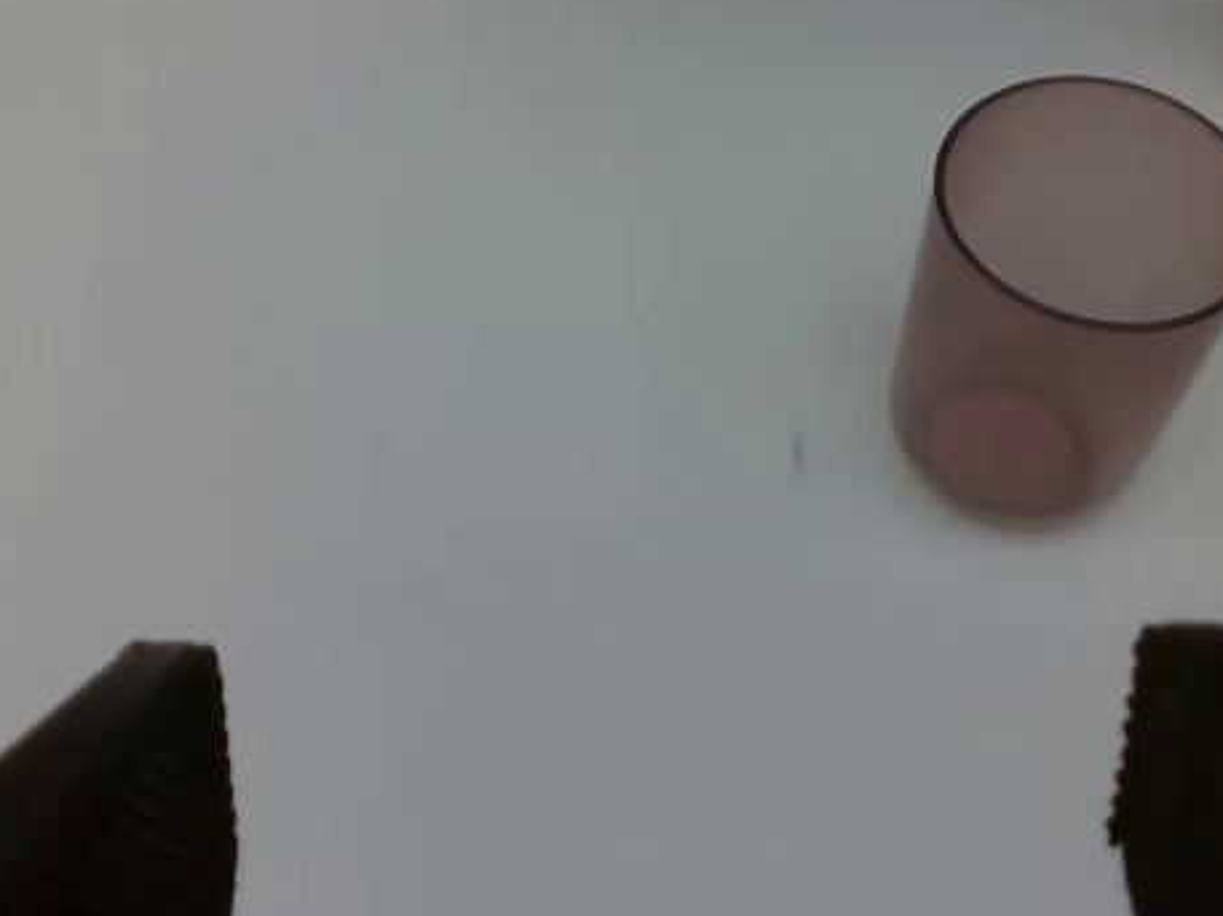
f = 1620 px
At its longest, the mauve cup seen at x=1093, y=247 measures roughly 0.104 m.
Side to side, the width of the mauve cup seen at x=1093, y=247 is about 0.062 m.
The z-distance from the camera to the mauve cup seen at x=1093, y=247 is 0.377 m.
